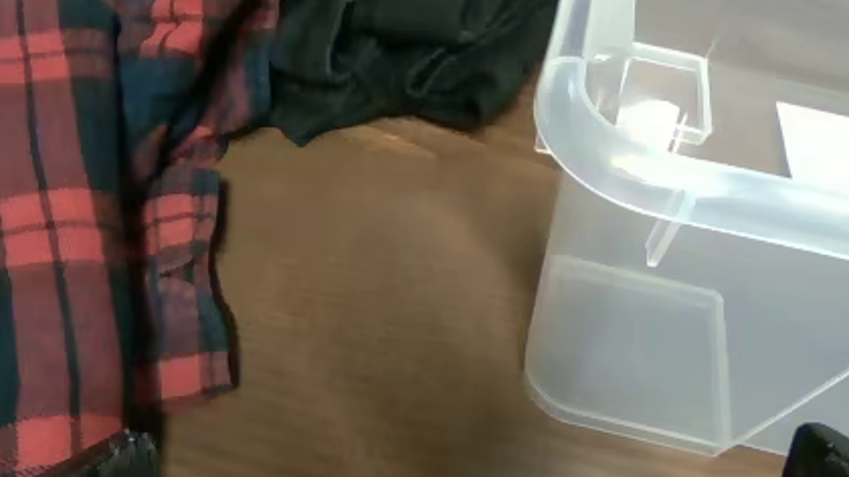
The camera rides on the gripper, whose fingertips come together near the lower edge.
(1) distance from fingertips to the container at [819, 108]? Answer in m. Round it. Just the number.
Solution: 0.35
